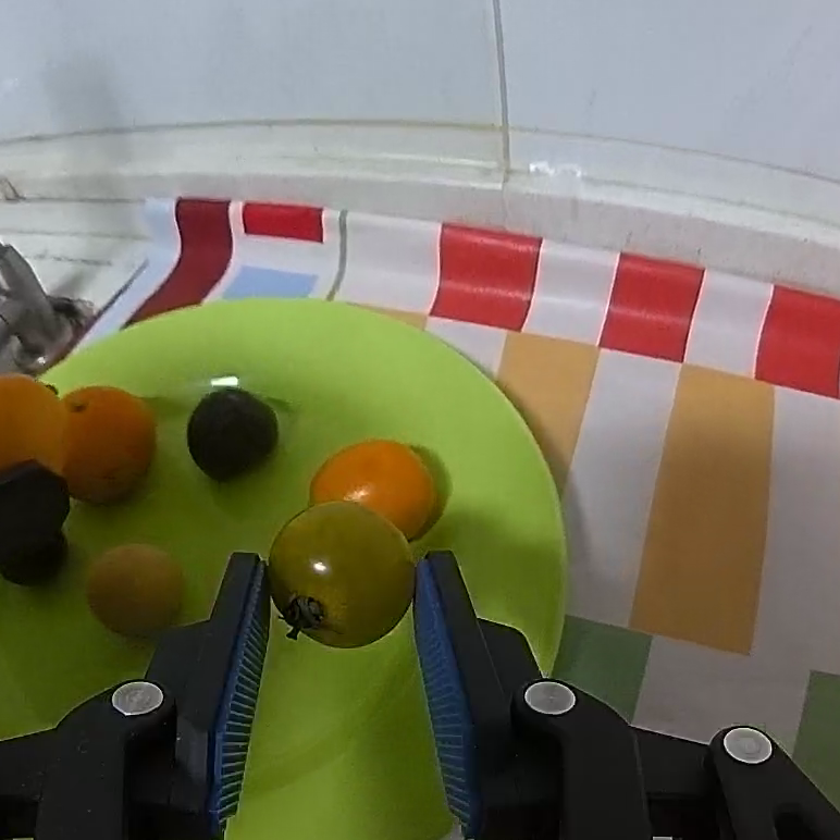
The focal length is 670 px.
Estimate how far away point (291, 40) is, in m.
0.26
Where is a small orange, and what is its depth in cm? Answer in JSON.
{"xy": [109, 444], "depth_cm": 21.1}
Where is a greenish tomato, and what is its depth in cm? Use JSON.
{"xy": [340, 588], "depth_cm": 11.2}
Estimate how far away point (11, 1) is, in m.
0.28
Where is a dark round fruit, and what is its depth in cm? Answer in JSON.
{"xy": [231, 435], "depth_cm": 21.2}
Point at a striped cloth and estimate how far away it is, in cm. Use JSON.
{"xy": [822, 471], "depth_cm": 18.5}
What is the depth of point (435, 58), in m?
0.24
